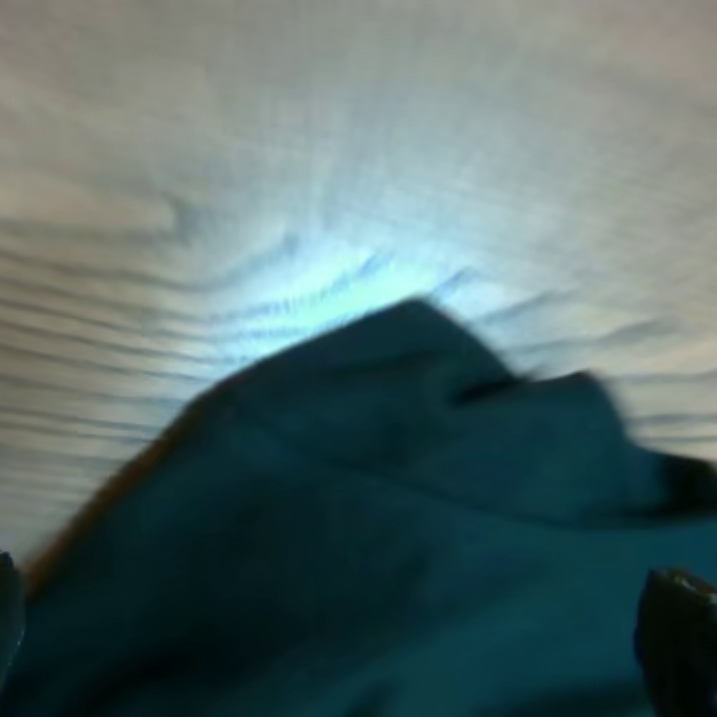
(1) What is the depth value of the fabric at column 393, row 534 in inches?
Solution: 8.7
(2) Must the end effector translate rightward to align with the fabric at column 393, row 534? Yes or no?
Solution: Yes.
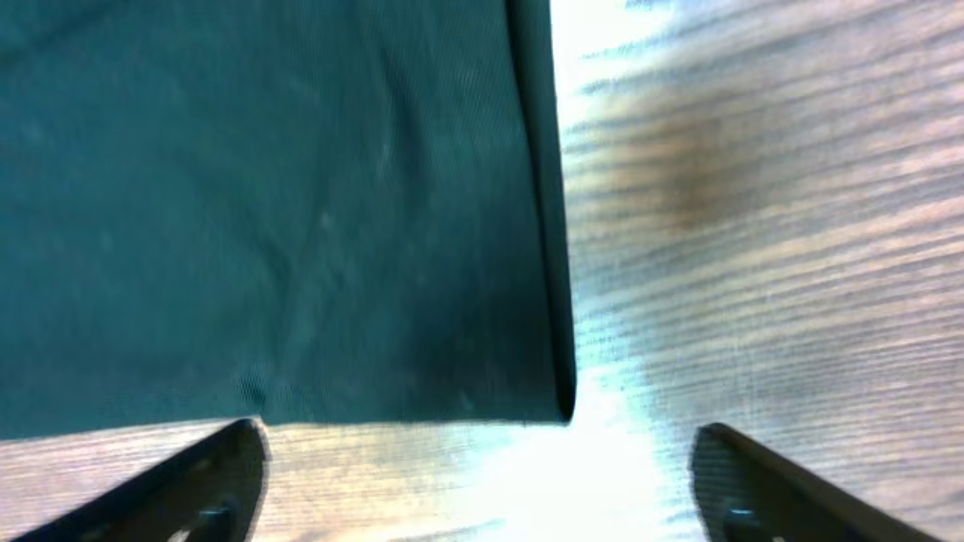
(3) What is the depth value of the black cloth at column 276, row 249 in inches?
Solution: 6.4
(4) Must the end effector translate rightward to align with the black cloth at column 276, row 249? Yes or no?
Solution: No.
